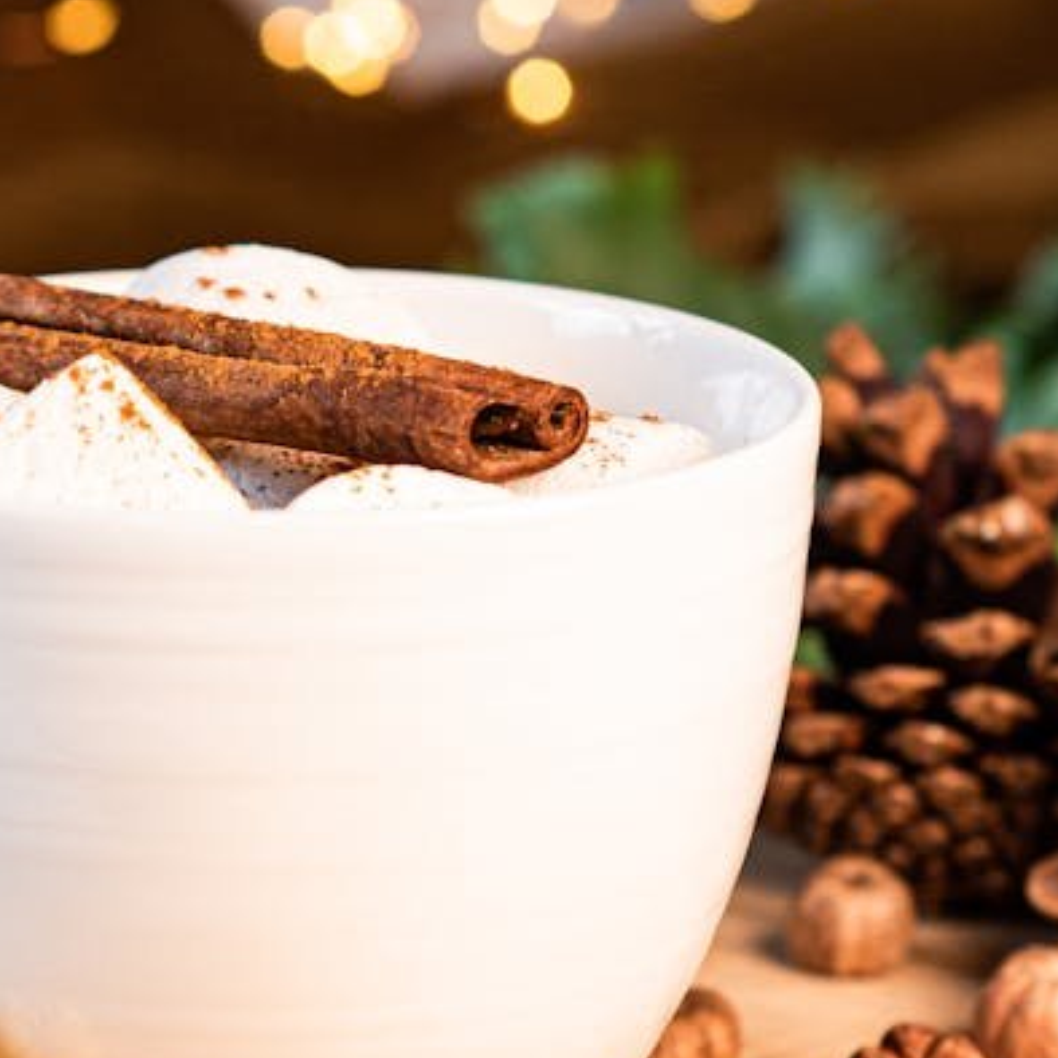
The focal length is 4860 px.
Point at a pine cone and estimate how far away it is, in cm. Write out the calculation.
Pixel: (943, 624)
Endpoints: (927, 906), (965, 350)
Span in pixels = √((965 - 927)² + (906 - 350)²) = 557 px
Actual span ≈ 6.6 cm
Distance = focal length × actual span / span in pixels = 4860 × 6.6 / 557 = 57.6 cm
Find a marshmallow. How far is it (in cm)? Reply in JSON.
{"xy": [89, 449], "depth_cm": 45.5}
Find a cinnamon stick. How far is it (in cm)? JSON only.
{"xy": [272, 379], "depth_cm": 48.4}
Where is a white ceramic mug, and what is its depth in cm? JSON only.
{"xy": [221, 782], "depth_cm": 44.2}
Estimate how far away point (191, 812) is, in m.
0.444
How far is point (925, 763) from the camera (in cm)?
57.3
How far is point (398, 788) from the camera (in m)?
0.444
